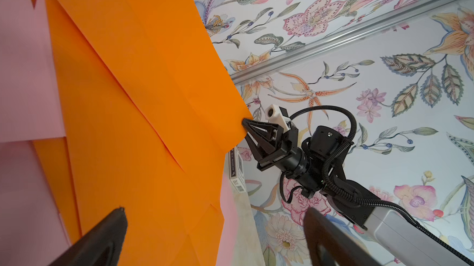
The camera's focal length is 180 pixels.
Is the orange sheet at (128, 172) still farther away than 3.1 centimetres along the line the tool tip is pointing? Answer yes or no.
yes

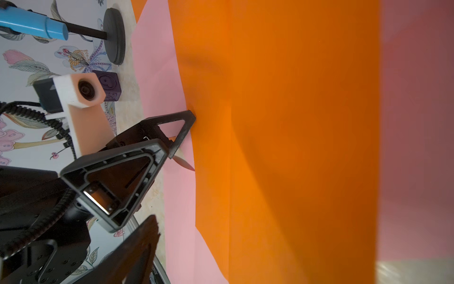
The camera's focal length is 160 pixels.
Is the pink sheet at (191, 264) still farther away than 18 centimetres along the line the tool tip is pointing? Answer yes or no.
no

